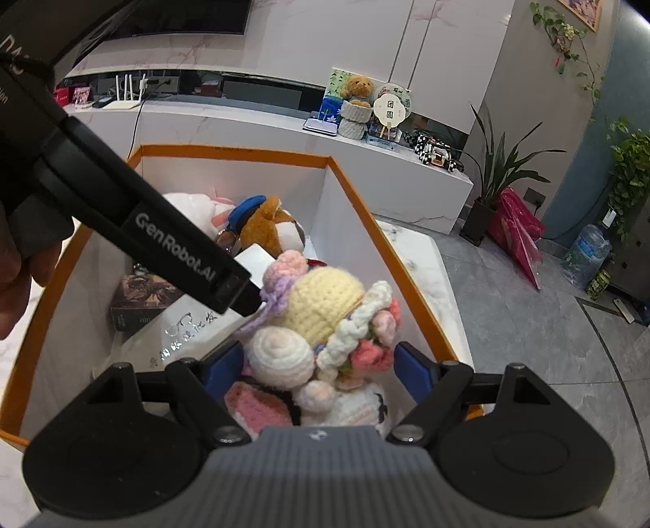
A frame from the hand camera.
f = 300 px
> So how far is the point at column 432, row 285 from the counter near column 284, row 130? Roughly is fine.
Measured in 3D, the distance from the point at column 432, row 285 to the counter near column 284, row 130 is 107 cm.
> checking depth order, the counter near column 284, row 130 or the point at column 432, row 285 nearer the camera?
For the counter near column 284, row 130 versus the point at column 432, row 285, closer to the camera is the point at column 432, row 285.
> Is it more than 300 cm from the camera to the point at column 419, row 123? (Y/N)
N
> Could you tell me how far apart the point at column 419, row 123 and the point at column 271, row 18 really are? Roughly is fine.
The vector from the point at column 419, row 123 to the point at column 271, row 18 has a length of 91 cm.
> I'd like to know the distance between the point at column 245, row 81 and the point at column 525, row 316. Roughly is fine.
Between the point at column 245, row 81 and the point at column 525, row 316, the distance is 173 cm.
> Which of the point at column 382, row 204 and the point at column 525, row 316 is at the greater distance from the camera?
Between the point at column 525, row 316 and the point at column 382, row 204, the one that lies farther from the camera is the point at column 382, row 204.
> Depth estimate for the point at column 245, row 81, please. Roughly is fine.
The z-distance from the camera to the point at column 245, row 81 is 130 cm.
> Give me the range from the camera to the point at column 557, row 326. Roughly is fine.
The image puts the point at column 557, row 326 at a depth of 110 cm.
